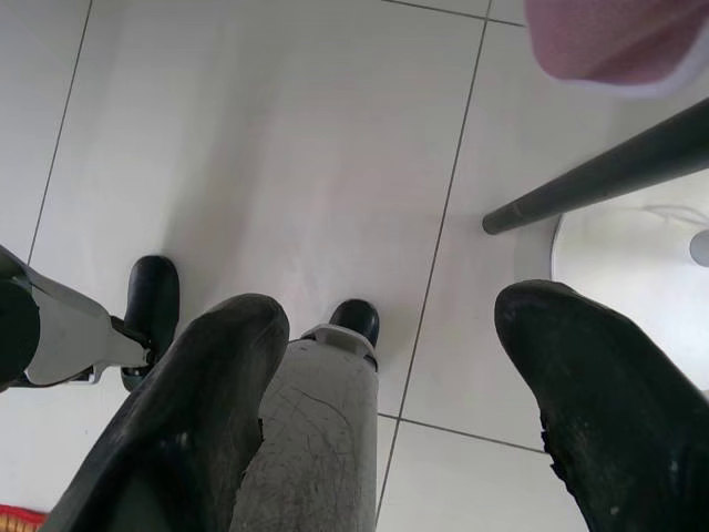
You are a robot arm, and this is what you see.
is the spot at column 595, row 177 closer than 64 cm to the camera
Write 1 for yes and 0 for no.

1

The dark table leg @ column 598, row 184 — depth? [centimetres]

About 26.0 cm.

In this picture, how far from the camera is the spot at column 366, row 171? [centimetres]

I'd say 61.5 cm.

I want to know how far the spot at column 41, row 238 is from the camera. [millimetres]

Looks like 632 mm.

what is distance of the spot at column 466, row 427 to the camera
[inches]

Somewhere near 23.6 in.

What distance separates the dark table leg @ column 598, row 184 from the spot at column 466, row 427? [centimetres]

They're about 43.3 cm apart.

